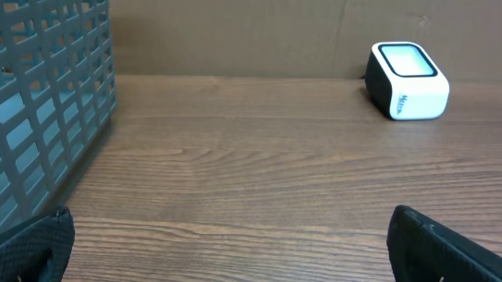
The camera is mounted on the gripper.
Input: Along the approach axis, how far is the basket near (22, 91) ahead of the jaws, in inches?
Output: 5.4 in
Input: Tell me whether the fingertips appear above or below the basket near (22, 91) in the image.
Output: Below
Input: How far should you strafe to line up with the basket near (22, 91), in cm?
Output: Left 15.2 cm
